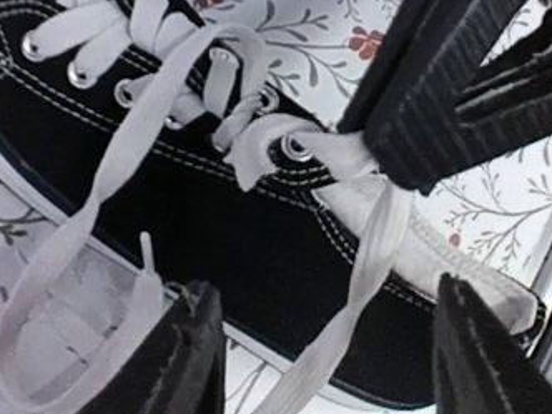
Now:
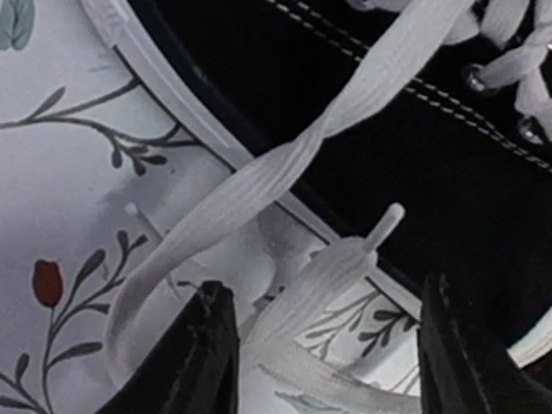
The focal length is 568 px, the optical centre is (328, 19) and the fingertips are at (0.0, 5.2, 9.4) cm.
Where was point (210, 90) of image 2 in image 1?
[37, 178]
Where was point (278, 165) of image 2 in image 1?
[75, 227]
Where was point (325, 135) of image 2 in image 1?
[100, 200]
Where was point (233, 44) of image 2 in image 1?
[46, 144]
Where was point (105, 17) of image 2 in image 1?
out of view
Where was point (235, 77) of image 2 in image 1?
[50, 166]
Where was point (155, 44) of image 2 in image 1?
out of view
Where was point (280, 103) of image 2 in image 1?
[82, 182]
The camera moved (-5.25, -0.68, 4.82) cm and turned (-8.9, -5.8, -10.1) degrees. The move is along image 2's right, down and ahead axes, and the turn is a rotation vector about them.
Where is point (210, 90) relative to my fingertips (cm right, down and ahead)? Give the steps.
Same point in image 1: (37, 178)
Lens distortion: too large to triangulate
Depth by eye: about 11.3 cm
Right of the camera = (x - centre x) * depth / focal length = (210 - 328) * 11.3 / 568 = -2.3 cm
Down from the camera = (y - centre y) * depth / focal length = (90 - 19) * 11.3 / 568 = 1.4 cm
From the fingertips = (right, down, depth) - fingertips = (-2.3, 1.4, 11.3) - (0.0, 5.2, 9.4) = (-2.3, -3.8, 1.9) cm
If I closed now, would that point be between the fingertips? no
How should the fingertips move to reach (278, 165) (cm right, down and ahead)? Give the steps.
Same point in image 1: (75, 227)
Lens distortion: too large to triangulate
Depth by eye: about 11.0 cm
Right of the camera = (x - centre x) * depth / focal length = (278 - 328) * 11.0 / 568 = -1.0 cm
Down from the camera = (y - centre y) * depth / focal length = (165 - 19) * 11.0 / 568 = 2.8 cm
From the fingertips = (right, down, depth) - fingertips = (-1.0, 2.8, 11.0) - (0.0, 5.2, 9.4) = (-1.0, -2.4, 1.6) cm
If I closed now, would that point be between the fingertips? no
